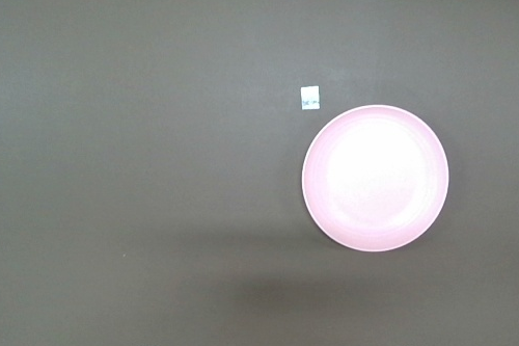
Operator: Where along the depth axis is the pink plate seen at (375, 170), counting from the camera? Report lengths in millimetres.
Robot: 560 millimetres.
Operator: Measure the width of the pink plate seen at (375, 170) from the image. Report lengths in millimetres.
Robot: 198 millimetres.
